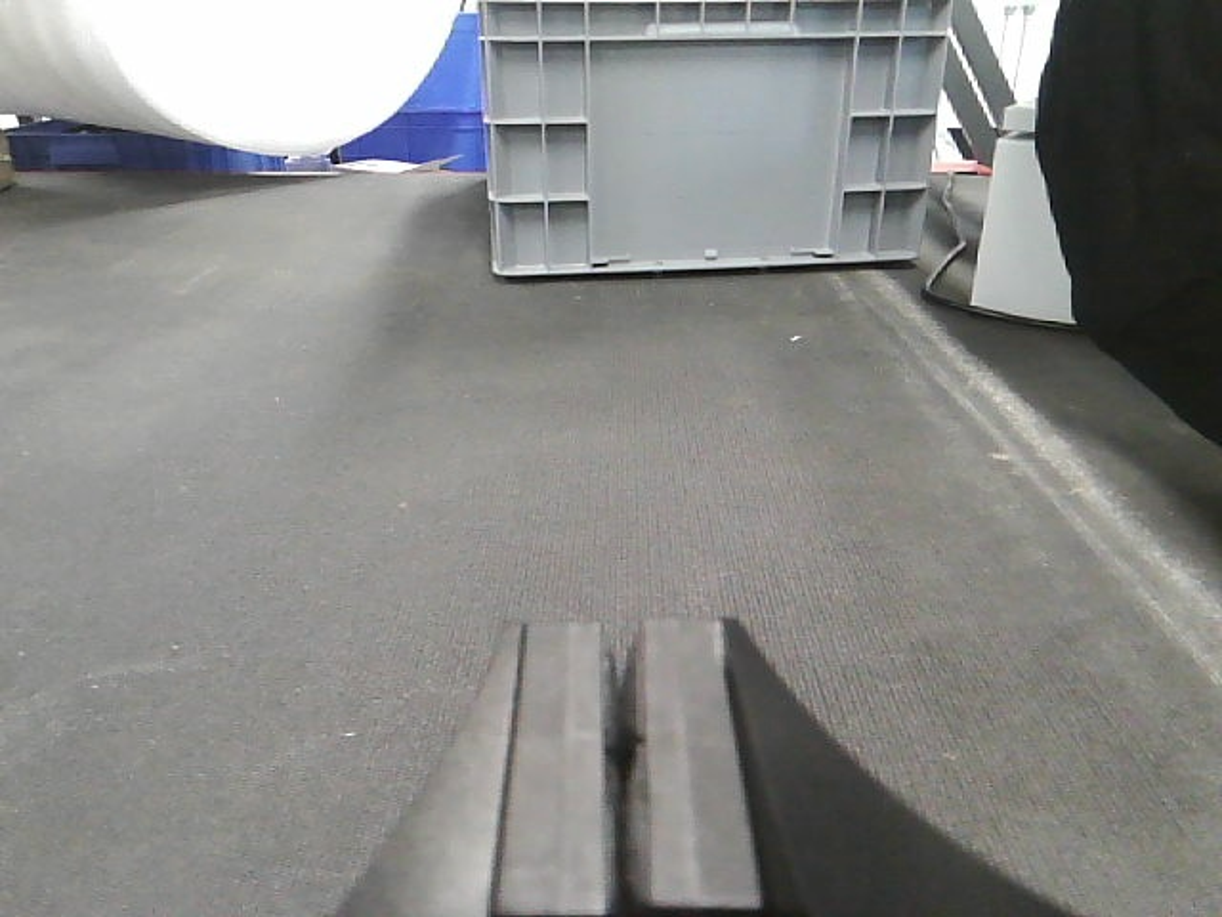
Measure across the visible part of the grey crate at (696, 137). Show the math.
Real size ≈ 37.4 cm
Endpoints: (489, 137), (932, 137)
Apparent size = 932 - 489 = 443 px
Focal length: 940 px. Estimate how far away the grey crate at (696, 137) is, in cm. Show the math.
Depth = focal length * real size / apparent size = 940 * 37.4 / 443 = 79.4 cm
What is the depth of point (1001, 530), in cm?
43.3
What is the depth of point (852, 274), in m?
0.834
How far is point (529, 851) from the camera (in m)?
0.076
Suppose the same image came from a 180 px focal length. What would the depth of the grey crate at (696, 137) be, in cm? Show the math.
Depth = focal length * real size / apparent size = 180 * 37.4 / 443 = 15.2 cm
